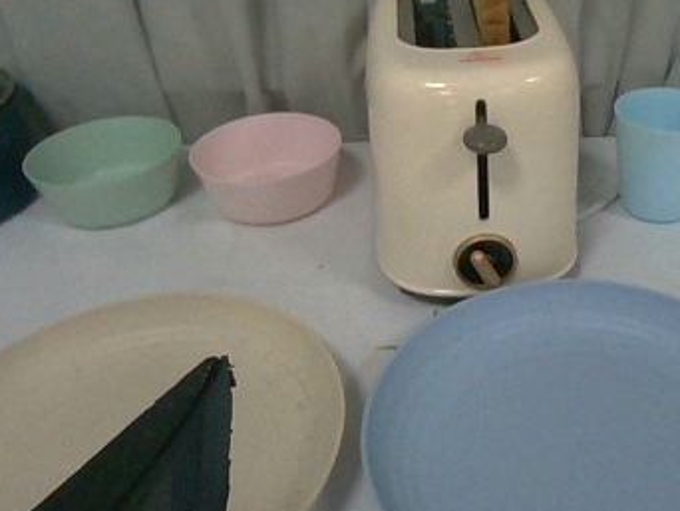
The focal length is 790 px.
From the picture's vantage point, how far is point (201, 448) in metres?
0.092

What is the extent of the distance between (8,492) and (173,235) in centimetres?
24.9

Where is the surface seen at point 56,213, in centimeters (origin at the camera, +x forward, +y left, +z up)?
(65.6, 21.9, 3.4)

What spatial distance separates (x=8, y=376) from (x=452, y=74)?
30.5cm

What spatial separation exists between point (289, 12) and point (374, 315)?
0.863 feet

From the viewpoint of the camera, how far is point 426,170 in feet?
1.521

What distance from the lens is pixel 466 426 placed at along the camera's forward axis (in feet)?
1.424

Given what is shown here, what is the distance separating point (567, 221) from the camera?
19.40 inches

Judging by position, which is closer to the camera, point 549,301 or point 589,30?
point 549,301

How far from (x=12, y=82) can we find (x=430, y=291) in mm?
400

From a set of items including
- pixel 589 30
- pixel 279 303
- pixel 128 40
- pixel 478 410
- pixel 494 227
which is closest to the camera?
pixel 478 410

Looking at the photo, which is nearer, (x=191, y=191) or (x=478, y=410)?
(x=478, y=410)

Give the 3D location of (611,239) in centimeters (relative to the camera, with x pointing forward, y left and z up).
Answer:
(56.6, -20.0, 1.1)

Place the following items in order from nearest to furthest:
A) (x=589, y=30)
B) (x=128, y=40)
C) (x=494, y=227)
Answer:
1. (x=494, y=227)
2. (x=589, y=30)
3. (x=128, y=40)

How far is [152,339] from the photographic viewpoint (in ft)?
1.678

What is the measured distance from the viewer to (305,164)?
2.259ft

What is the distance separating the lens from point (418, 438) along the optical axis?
0.426 m

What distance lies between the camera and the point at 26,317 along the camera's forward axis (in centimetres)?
57.6

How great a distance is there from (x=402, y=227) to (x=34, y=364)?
0.229 meters

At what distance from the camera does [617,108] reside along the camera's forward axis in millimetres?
565

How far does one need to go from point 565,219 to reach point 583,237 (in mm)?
91

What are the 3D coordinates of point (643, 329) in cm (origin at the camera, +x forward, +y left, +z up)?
(46.7, -18.4, -4.6)

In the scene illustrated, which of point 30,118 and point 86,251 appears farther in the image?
point 30,118
